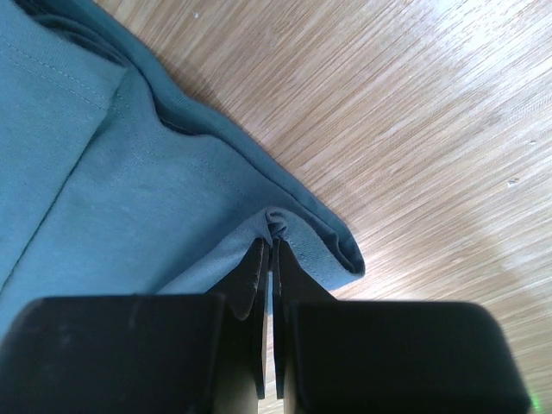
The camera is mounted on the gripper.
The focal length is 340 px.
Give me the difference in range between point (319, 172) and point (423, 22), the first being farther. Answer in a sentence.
The depth of point (319, 172) minus the depth of point (423, 22) comes out to 40 mm.
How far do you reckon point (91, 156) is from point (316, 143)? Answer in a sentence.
The distance of point (91, 156) from point (316, 143) is about 102 mm.
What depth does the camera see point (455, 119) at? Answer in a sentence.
The camera is separated from point (455, 119) by 137 mm.
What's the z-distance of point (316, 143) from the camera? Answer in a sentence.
Point (316, 143) lies at roughly 150 mm from the camera.
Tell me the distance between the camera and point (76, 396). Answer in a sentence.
The distance between the lens and point (76, 396) is 29 mm.
